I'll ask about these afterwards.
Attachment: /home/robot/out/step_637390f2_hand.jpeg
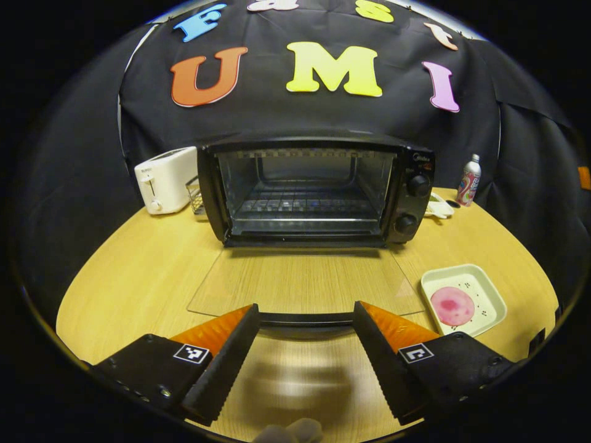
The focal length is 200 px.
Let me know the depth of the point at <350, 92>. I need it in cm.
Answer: 49.1
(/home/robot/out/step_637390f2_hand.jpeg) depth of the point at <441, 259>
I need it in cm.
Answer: 26.3
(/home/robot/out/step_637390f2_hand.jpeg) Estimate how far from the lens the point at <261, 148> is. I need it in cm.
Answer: 21.9
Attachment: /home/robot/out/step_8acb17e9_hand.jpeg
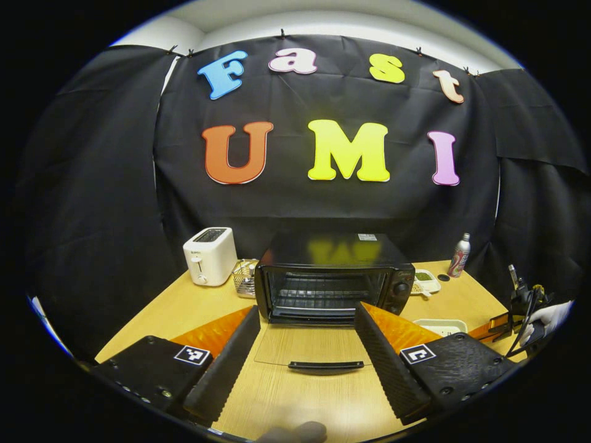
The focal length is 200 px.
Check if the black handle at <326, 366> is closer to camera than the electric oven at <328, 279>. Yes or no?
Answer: Yes.
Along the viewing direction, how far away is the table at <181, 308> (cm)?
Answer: 42.5
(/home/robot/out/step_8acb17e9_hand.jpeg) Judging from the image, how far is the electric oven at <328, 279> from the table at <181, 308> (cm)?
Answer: 42.1
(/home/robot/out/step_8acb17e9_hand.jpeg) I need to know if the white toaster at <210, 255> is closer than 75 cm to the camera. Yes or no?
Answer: Yes.
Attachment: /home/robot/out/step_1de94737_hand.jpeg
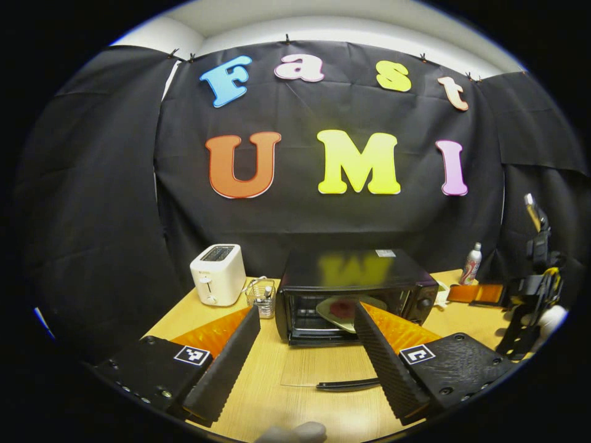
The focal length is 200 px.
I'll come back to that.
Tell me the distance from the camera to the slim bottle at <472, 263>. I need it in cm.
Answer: 44.3
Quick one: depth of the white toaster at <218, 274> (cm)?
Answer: 46.8
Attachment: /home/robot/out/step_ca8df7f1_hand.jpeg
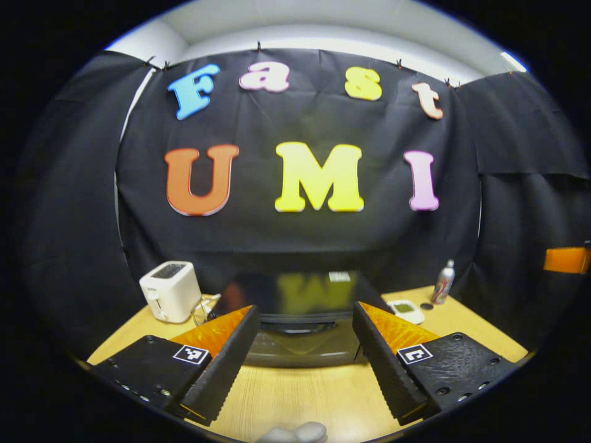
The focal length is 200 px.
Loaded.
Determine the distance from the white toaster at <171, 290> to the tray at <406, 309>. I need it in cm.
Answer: 67.0
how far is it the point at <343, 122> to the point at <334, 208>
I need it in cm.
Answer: 39.4
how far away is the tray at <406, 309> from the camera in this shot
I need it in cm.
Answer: 47.5
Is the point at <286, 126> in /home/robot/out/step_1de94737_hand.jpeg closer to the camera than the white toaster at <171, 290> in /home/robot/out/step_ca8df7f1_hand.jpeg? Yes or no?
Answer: No.
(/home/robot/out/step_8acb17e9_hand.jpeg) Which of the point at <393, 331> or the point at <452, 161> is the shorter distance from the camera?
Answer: point at <393, 331>
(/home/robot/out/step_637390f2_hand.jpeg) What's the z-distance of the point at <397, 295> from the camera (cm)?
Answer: 21.8
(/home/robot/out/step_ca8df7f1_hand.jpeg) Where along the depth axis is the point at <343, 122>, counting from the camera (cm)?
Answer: 66.9
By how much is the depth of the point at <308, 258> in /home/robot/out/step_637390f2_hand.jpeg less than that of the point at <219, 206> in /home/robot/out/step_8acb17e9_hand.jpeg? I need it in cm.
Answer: 44.3
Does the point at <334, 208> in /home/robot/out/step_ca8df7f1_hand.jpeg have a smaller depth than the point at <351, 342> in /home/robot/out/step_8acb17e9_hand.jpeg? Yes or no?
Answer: No.
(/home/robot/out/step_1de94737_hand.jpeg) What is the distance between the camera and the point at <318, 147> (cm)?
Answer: 66.8
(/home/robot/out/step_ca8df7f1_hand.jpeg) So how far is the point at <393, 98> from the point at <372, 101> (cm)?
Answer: 13.2
